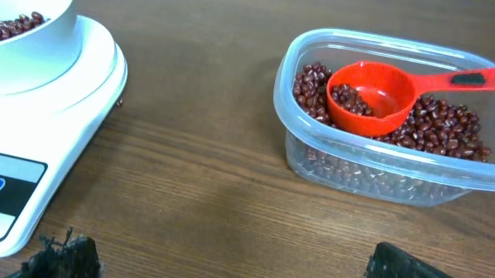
How much farther forward along the tool axis is the white bowl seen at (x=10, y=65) than the fingertips?
12.0 centimetres
Which way to the scoop from the tool tip, left or right?
right
Which way should the end effector shift to line up with the white bowl, left or right?
left
How far should the end effector advance along its axis to be level with the scoop?
14.0 centimetres
